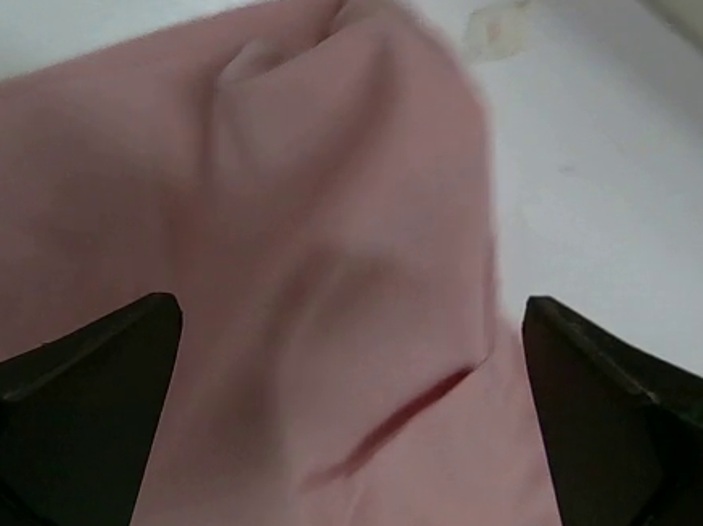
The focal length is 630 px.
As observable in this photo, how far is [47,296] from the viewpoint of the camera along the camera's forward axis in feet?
0.753

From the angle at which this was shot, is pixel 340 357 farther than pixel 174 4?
Yes

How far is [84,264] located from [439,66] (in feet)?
0.508

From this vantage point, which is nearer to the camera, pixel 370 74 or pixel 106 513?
pixel 106 513

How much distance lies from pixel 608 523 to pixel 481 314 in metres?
0.184

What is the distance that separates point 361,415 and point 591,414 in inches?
6.93

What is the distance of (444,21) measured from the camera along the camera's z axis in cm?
24.5

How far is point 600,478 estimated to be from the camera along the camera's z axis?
0.332 feet

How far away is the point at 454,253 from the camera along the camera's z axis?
0.270 m

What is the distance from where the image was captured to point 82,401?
4.18 inches

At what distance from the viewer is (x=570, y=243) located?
0.285 metres

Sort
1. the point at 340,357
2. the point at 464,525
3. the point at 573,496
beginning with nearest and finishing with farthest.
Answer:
1. the point at 573,496
2. the point at 340,357
3. the point at 464,525

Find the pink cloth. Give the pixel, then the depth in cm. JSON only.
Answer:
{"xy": [317, 214], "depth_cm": 24.4}

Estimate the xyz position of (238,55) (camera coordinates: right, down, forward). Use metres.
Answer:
(-0.041, -0.076, 0.228)

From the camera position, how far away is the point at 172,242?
9.26 inches

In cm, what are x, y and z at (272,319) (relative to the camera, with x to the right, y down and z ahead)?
(-3.1, 2.2, 24.9)

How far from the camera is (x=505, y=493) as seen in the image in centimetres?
30.5

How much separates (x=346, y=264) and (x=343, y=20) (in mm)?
94
